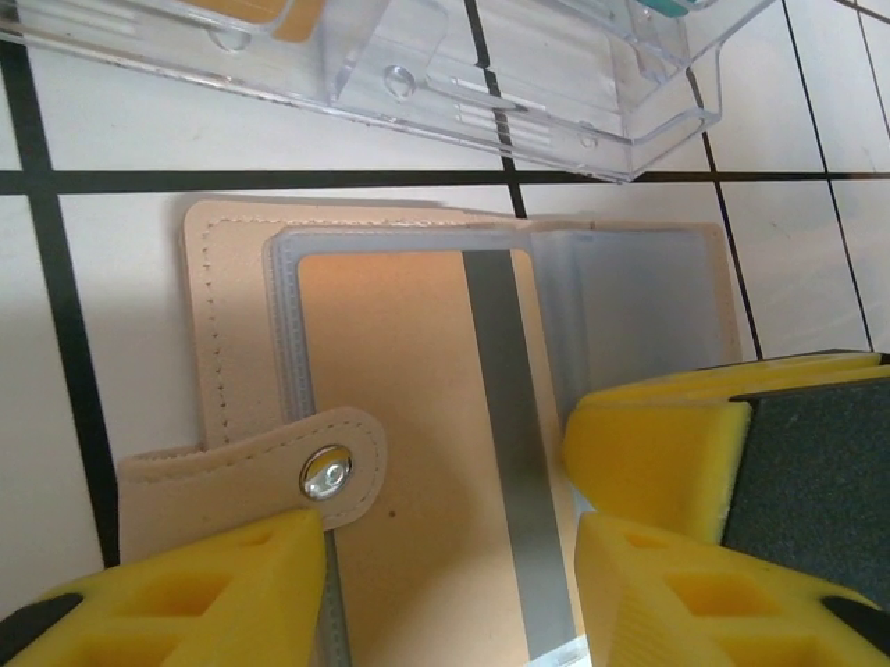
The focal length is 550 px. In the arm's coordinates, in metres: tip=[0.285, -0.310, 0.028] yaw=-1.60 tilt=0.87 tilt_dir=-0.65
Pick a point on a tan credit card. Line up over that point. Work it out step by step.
Tan credit card: pixel (403, 403)
Going straight down, the gripper lands at: (411, 528)
Offset right in the picture ≈ -0.002 m
Offset up in the picture ≈ 0.023 m
Picture right, in the arm's axes = (cos(yaw), sin(yaw)) = (cos(-1.60), sin(-1.60)) = (-0.029, -1.000)
Picture up, in the arm's axes = (-sin(yaw), cos(yaw)) = (1.000, -0.029)
Move = offset right × picture right + offset up × picture up = -0.002 × (-0.029, -1.000) + 0.023 × (1.000, -0.029) = (0.023, 0.001) m
Goal = tip + move = (0.285, -0.310) + (0.023, 0.001) = (0.308, -0.309) m
Length of the move = √(0.023² + 0.001²) = 0.023 m
Lined up before the move (within 0.02 m)? 0.023 ≥ 0.02, so no
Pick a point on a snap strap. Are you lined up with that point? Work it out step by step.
Snap strap: pixel (327, 473)
Going straight down, the gripper lands at: (411, 528)
Offset right in the picture ≈ -0.018 m
Offset up in the picture ≈ 0.010 m
Picture right, in the arm's axes = (cos(yaw), sin(yaw)) = (cos(-1.60), sin(-1.60)) = (-0.029, -1.000)
Picture up, in the arm's axes = (-sin(yaw), cos(yaw)) = (1.000, -0.029)
Move = offset right × picture right + offset up × picture up = -0.018 × (-0.029, -1.000) + 0.010 × (1.000, -0.029) = (0.011, 0.018) m
Goal = tip + move = (0.285, -0.310) + (0.011, 0.018) = (0.296, -0.292) m
Length of the move = √(0.011² + 0.018²) = 0.021 m
Lined up (within 0.02 m)? 0.021 ≥ 0.02, so no
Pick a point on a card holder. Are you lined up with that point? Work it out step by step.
Card holder: pixel (231, 306)
Going straight down, the gripper lands at: (411, 528)
Offset right in the picture ≈ -0.035 m
Offset up in the picture ≈ 0.039 m
Picture right, in the arm's axes = (cos(yaw), sin(yaw)) = (cos(-1.60), sin(-1.60)) = (-0.029, -1.000)
Picture up, in the arm's axes = (-sin(yaw), cos(yaw)) = (1.000, -0.029)
Move = offset right × picture right + offset up × picture up = -0.035 × (-0.029, -1.000) + 0.039 × (1.000, -0.029) = (0.040, 0.034) m
Goal = tip + move = (0.285, -0.310) + (0.040, 0.034) = (0.325, -0.276) m
Length of the move = √(0.040² + 0.034²) = 0.052 m
Lined up (within 0.02 m)? 0.052 ≥ 0.02, so no
